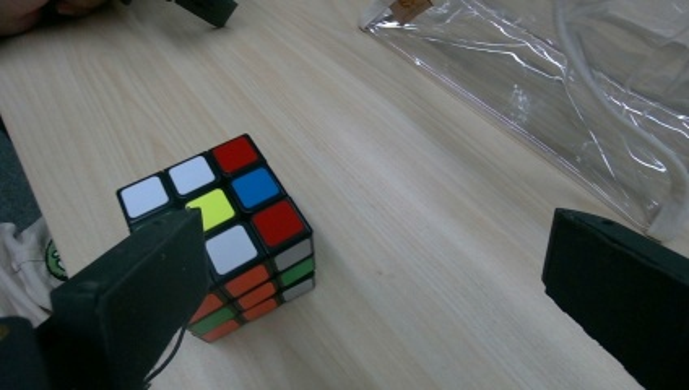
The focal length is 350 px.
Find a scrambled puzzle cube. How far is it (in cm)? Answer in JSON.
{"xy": [257, 229], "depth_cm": 12.7}
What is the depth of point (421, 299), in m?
0.172
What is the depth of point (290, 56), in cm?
26.7
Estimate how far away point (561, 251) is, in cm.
8.2
